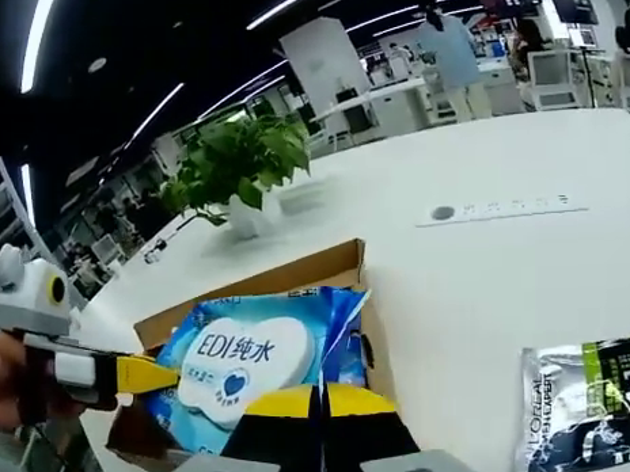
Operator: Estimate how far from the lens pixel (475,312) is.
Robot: Approx. 25.6 cm.
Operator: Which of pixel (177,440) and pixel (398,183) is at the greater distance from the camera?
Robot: Pixel (398,183).
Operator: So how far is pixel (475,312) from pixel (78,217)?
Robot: Approx. 655.8 cm.
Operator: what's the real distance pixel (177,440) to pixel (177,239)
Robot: Approx. 115.7 cm.
